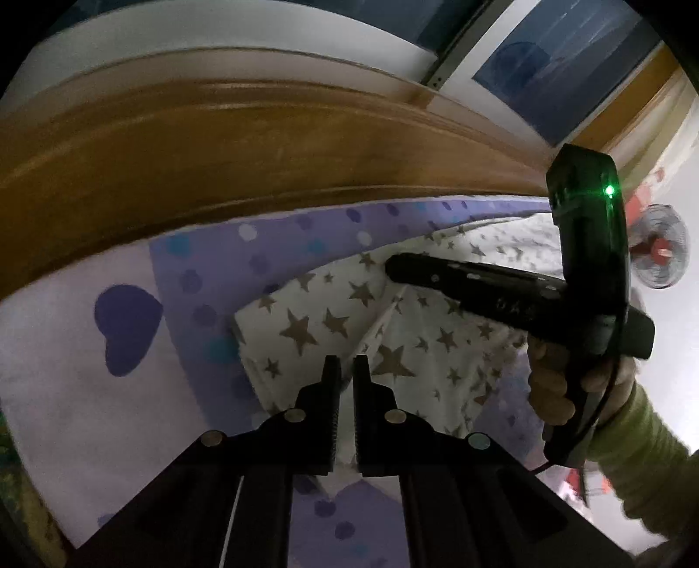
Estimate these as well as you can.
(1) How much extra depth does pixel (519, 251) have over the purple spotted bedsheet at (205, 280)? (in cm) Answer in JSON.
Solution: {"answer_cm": 14.3}
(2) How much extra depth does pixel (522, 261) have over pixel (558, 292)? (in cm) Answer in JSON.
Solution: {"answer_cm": 18.0}
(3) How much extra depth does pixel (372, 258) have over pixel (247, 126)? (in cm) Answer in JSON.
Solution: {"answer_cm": 5.0}
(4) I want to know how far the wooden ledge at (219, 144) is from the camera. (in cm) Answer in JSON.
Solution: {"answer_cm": 13.5}
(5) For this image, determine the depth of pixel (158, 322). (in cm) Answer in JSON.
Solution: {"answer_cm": 11.5}
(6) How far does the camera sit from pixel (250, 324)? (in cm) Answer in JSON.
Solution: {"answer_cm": 13.6}
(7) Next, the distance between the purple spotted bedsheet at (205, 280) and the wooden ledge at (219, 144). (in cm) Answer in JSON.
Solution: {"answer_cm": 8.5}
